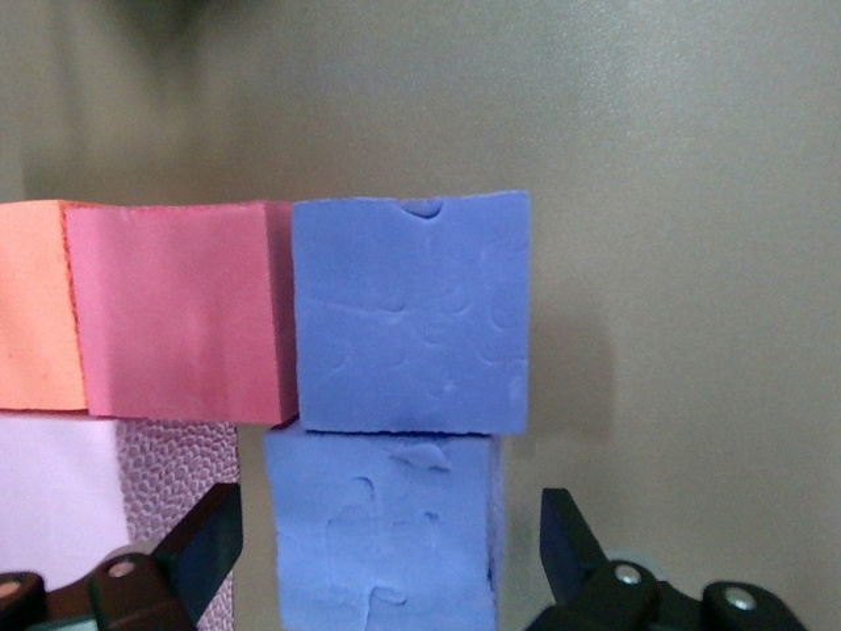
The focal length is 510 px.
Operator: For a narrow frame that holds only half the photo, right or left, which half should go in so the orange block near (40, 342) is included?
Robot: left
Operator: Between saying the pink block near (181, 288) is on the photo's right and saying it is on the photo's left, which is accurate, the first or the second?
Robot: the second
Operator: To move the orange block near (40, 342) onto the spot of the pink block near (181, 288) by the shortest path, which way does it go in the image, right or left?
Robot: right
